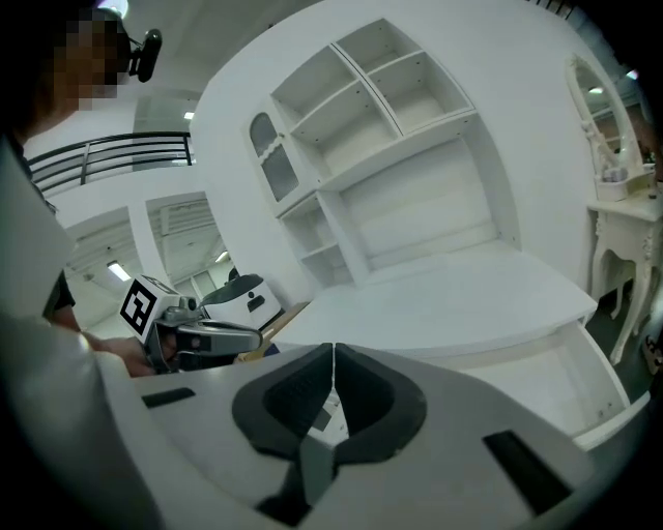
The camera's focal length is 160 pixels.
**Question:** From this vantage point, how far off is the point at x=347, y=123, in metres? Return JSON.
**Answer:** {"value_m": 0.661}

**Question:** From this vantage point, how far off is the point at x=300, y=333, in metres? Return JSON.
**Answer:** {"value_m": 0.567}

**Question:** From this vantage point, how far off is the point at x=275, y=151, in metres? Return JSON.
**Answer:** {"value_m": 0.659}

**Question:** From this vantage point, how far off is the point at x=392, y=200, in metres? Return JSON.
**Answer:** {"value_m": 0.740}

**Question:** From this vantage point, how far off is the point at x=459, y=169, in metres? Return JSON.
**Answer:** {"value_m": 0.530}

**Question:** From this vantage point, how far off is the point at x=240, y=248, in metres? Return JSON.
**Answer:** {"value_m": 1.568}

